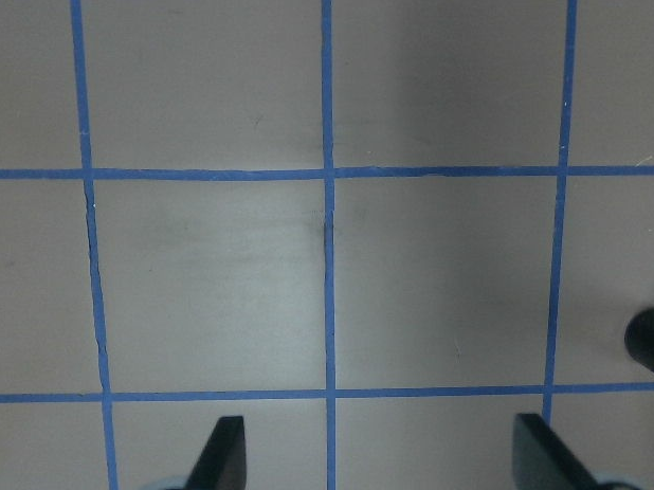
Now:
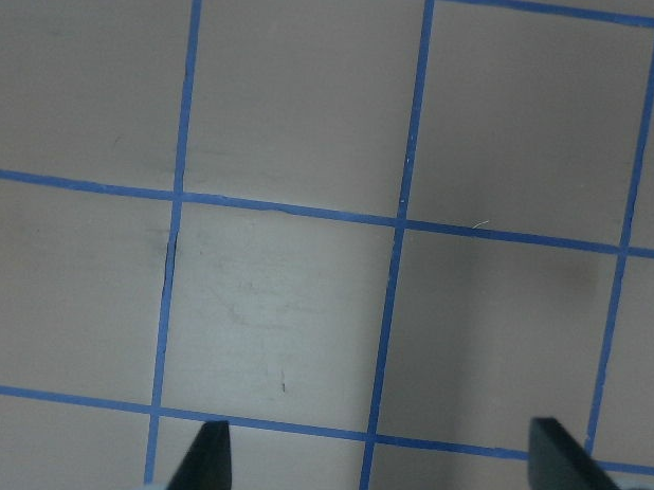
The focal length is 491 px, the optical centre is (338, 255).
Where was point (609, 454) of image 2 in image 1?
out of view
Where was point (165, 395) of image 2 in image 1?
[339, 377]
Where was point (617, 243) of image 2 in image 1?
out of view
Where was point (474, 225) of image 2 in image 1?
[637, 163]
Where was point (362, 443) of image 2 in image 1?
[540, 396]
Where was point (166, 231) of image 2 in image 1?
[321, 211]
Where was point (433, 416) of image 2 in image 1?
[607, 360]
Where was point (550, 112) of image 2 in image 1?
out of view
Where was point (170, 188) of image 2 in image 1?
[321, 166]
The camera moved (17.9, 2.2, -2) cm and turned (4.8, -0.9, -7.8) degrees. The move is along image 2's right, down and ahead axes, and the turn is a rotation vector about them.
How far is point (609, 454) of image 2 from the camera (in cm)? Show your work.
In image 1: out of view, so can't triangulate
Estimated depth ≈ 54.4 cm
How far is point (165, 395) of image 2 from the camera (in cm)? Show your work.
In image 1: (339, 377)
Lens distortion: small
With the camera's turn undone = (339, 377) rotated by (-4.8, 0.9, 7.8) degrees = (327, 421)
Disparity in x = 327 - 165 = 162 px
Pixels from centre = 327 - 338 = -11 px
Depth = (focal length * move right - pixels from centre * move ahead) / disparity = (491 * 17.9 - (-11) * (-2)) / 162 = (8788.9 - 22) / 162 = 8766.9 / 162 = 54.1 cm
